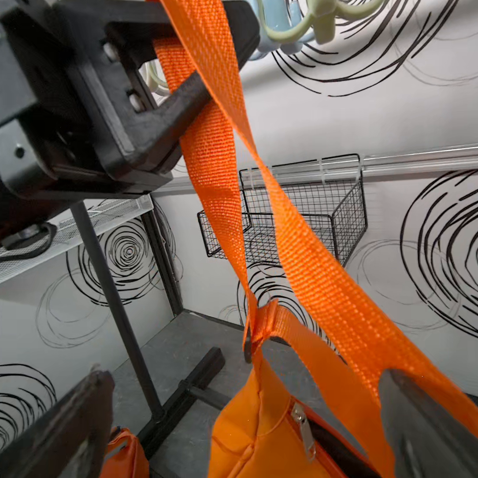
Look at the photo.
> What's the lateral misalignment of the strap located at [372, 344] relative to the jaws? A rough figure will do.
4 cm right.
